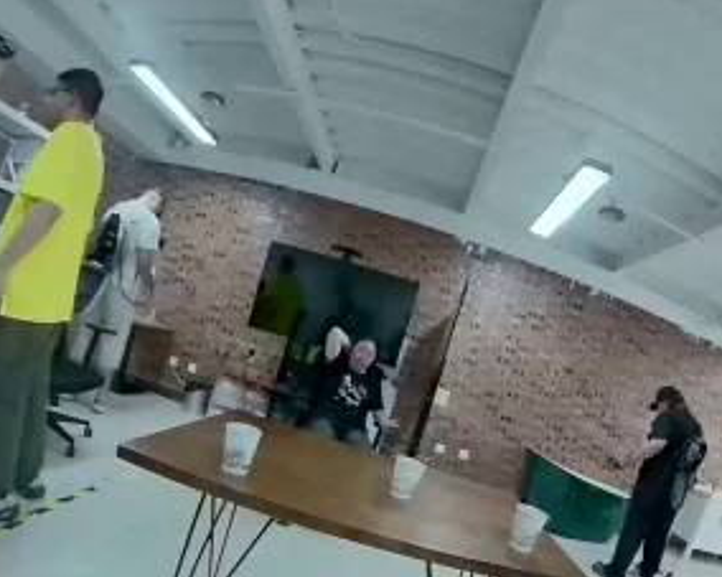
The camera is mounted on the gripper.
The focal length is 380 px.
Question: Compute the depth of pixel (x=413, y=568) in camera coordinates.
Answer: 1.68m

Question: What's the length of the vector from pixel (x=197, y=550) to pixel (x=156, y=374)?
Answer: 2.93m

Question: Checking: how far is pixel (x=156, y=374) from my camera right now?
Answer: 3.94m

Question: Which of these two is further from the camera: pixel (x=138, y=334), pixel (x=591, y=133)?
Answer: Pixel (x=138, y=334)

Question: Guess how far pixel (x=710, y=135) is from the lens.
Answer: 1.84m

